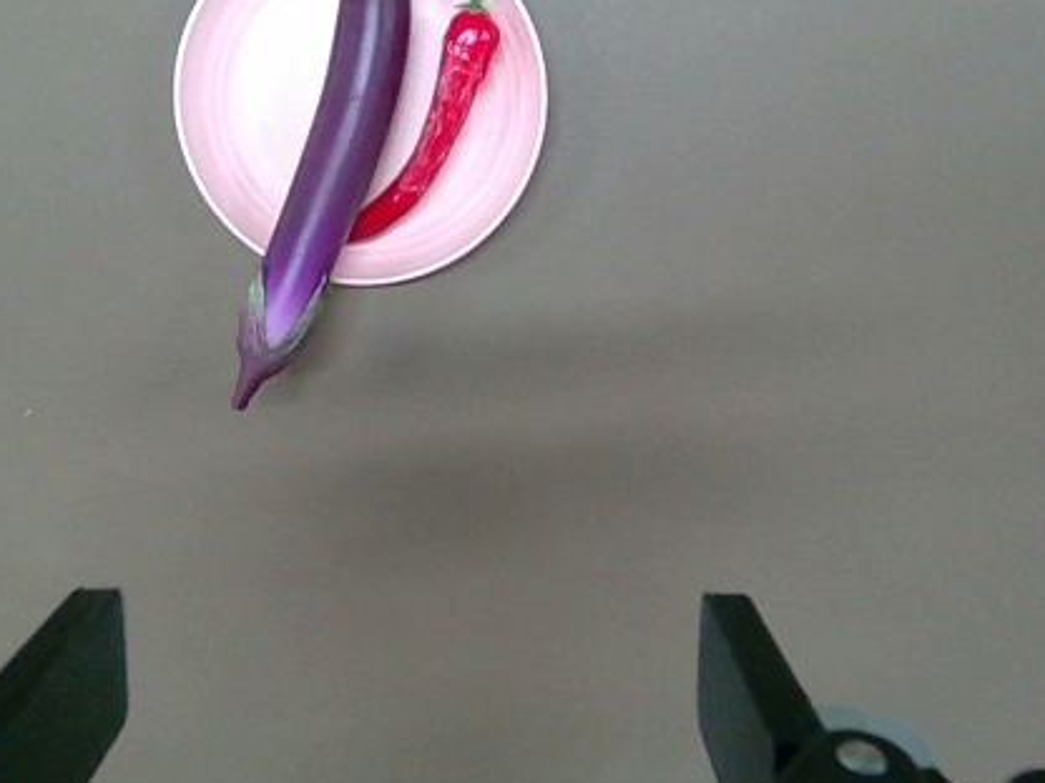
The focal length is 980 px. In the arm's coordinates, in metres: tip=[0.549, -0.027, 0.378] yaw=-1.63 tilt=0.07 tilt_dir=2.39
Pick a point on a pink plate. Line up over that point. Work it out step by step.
Pink plate: at (259, 28)
Where the gripper would land: (489, 261)
Gap right in the picture ≈ -0.121 m
Gap up in the picture ≈ 0.130 m
Picture right, in the arm's axes = (cos(yaw), sin(yaw)) = (cos(-1.63), sin(-1.63)) = (-0.059, -0.998)
Picture up, in the arm's axes = (-sin(yaw), cos(yaw)) = (0.998, -0.059)
Move = gap right × picture right + gap up × picture up = -0.121 × (-0.059, -0.998) + 0.130 × (0.998, -0.059) = (0.137, 0.113) m
Goal = tip + move = (0.549, -0.027) + (0.137, 0.113) = (0.686, 0.086) m
Length of the move = √(0.137² + 0.113²) = 0.178 m
Lined up before moving (within 0.02 m)? 0.178 ≥ 0.02, so no
